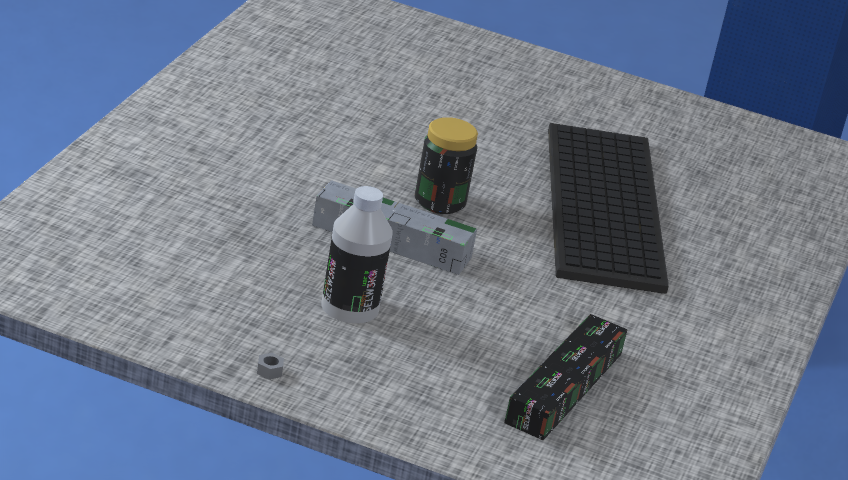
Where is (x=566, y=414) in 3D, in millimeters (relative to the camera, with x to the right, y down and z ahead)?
(148, 181, 2157)

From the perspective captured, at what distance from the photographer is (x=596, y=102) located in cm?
278.6

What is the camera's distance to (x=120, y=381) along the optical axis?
351.0 cm

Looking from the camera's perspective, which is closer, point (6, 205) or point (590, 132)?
point (6, 205)

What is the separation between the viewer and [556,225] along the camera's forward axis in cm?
246.3

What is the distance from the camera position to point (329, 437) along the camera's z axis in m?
2.074

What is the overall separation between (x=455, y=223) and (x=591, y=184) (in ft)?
0.827

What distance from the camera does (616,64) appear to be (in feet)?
15.981

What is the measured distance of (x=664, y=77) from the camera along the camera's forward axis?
4.852m

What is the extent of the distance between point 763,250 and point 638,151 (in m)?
0.228

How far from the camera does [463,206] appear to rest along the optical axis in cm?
247.6

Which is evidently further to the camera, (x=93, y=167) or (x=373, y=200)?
(x=93, y=167)

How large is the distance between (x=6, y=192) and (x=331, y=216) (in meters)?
1.725

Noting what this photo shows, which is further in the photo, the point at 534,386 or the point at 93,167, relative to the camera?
the point at 93,167

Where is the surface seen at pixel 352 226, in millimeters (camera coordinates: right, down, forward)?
(-75, -14, 2193)

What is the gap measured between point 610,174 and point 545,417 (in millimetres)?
562

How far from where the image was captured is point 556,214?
248.4 centimetres

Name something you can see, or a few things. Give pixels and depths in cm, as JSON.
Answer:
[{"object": "keyboard", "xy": [605, 209], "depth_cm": 250.7}, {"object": "bottle", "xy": [358, 259], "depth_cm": 220.0}]
